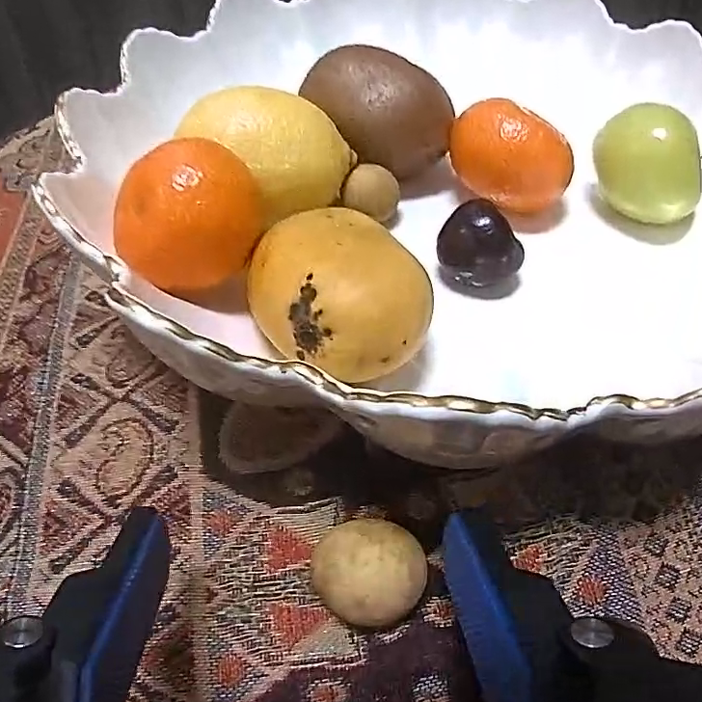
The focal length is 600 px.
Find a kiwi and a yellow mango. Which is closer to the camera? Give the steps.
Kiwi: pixel (377, 108), depth ≈ 20.3 cm
Yellow mango: pixel (339, 294), depth ≈ 13.8 cm
Comparison: 13.8 < 20.3
Closer: yellow mango
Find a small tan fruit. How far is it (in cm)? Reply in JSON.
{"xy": [371, 193], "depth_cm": 20.5}
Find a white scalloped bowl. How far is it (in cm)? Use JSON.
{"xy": [505, 10], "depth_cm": 25.9}
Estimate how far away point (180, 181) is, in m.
0.154
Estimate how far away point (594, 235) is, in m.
0.208
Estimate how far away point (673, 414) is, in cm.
9.6
